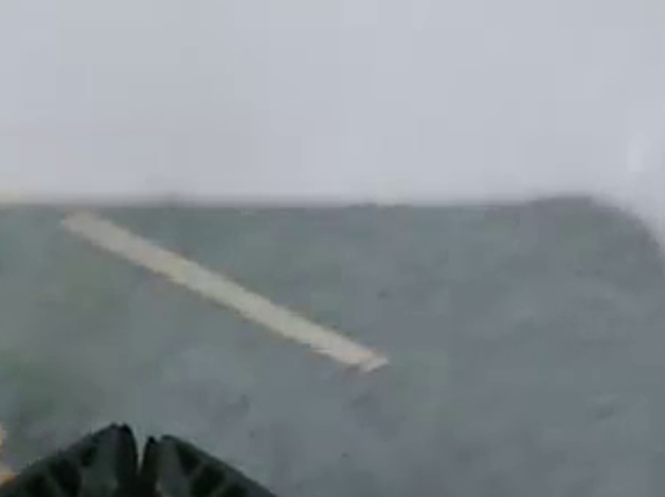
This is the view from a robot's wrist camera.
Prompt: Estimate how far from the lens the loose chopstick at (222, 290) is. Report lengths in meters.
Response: 0.569 meters

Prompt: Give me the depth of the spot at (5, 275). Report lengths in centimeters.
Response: 53.8 centimeters

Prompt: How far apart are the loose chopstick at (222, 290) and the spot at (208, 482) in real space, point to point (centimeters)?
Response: 45.4 centimeters

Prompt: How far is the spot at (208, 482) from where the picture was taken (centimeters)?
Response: 11.8 centimeters

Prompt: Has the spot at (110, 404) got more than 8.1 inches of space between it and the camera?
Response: yes

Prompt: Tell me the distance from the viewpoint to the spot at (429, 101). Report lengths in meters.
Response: 0.619 meters

